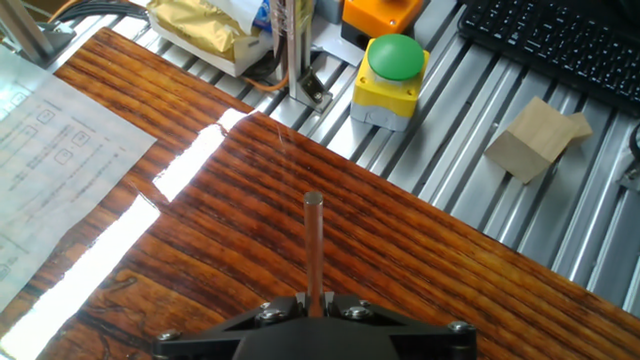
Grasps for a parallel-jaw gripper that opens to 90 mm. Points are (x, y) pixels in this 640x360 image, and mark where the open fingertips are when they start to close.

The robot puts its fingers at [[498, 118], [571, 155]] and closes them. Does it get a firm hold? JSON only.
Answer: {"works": true}

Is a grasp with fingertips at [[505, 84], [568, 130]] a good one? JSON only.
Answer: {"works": false, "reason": "slips"}

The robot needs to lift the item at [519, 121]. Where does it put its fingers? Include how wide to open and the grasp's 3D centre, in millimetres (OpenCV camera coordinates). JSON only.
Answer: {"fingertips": [[501, 120], [560, 163]], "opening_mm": 79, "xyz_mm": [233, -39, 512]}

